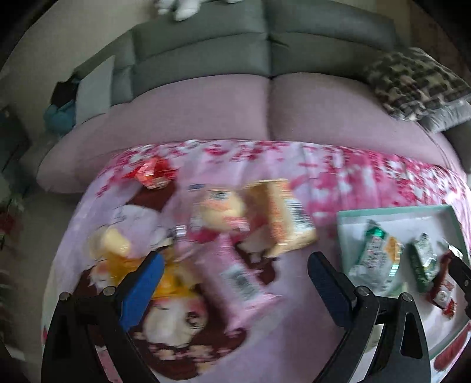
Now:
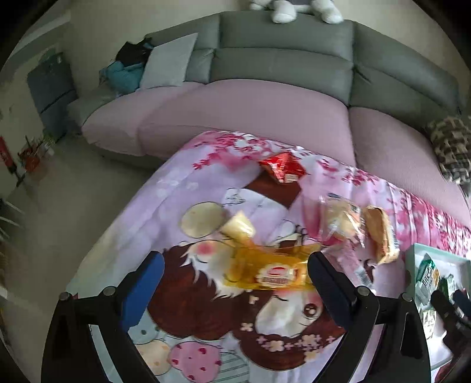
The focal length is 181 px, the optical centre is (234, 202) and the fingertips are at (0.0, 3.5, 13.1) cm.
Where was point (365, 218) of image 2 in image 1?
[250, 199]
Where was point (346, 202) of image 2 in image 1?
[209, 190]
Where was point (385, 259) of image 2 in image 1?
[286, 245]
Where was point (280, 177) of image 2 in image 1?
[150, 183]
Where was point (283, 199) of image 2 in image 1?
[157, 205]
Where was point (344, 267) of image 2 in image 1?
[207, 270]
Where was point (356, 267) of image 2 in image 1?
[224, 268]
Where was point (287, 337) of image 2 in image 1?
[174, 347]
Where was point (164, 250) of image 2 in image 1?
[79, 276]
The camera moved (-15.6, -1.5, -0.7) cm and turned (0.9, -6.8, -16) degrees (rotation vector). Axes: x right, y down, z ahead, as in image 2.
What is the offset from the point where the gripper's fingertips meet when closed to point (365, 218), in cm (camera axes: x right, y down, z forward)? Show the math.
Same point in image 1: (250, 199)
Lens distortion: too large to triangulate
Estimated depth ≈ 22.9 cm
Right of the camera ≈ 20.5 cm
Down from the camera ≈ 2.4 cm
From the fingertips = (right, down, depth) - fingertips = (20.5, 2.4, 22.9) - (0.0, 3.5, 13.1) = (20.5, -1.1, 9.8) cm
Between the fingers? no
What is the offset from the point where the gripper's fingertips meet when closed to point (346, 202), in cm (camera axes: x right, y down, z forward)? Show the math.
Same point in image 1: (209, 190)
Lens distortion: too large to triangulate
Estimated depth ≈ 21.9 cm
Right of the camera ≈ 15.7 cm
Down from the camera ≈ 0.0 cm
From the fingertips = (right, down, depth) - fingertips = (15.7, 0.0, 21.9) - (0.0, 3.5, 13.1) = (15.7, -3.5, 8.8) cm
Between the fingers? no
